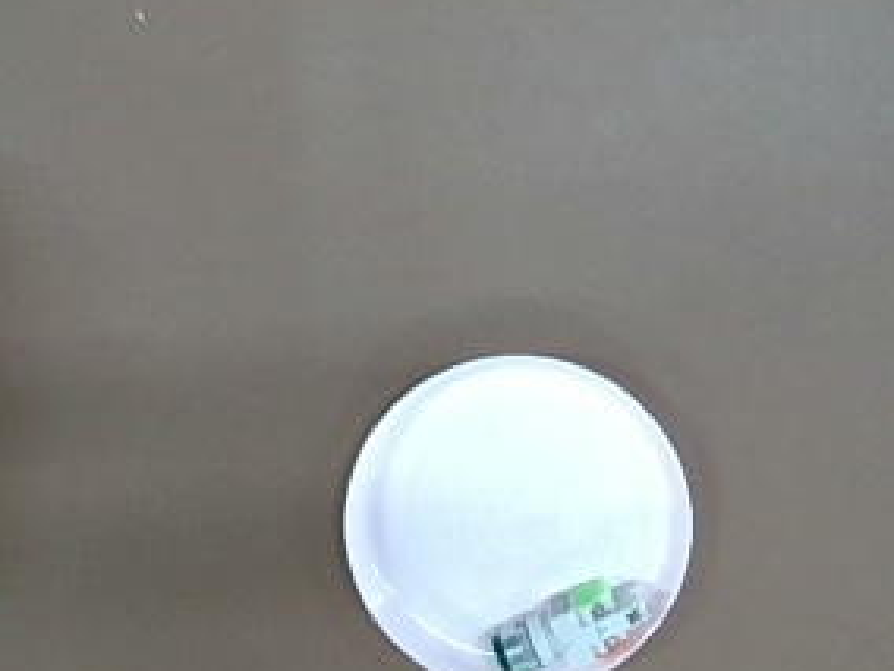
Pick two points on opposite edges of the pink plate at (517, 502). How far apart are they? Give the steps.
True span ≈ 18.5 cm
Edge pixels: (344, 526), (690, 526)
Span in the image = 690 − 344 = 346 px
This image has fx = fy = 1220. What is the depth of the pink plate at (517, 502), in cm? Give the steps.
Depth = focal length × true span ÷ span in the image = 1220 × 18.5 ÷ 346 = 65.2 cm
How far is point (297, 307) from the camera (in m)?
0.657
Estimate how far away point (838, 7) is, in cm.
63.2
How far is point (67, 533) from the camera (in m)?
0.673
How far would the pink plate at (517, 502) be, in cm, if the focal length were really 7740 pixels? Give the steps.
Depth = focal length × true span ÷ span in the image = 7740 × 18.5 ÷ 346 = 413.8 cm
